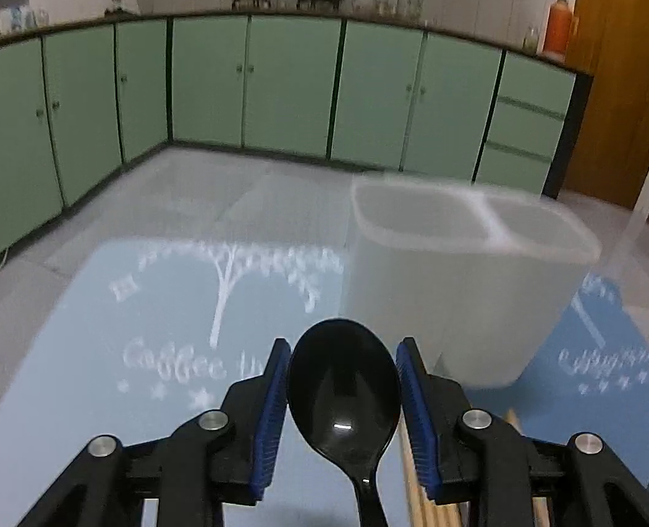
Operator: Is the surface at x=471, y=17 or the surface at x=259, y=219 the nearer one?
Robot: surface at x=259, y=219
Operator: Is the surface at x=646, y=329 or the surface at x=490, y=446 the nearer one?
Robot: surface at x=490, y=446
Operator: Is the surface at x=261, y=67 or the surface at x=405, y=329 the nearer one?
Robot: surface at x=405, y=329
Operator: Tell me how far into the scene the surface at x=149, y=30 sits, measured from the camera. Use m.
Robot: 1.47
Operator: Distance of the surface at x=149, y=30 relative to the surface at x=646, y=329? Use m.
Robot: 2.57
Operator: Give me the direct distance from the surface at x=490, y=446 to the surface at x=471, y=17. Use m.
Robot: 2.30
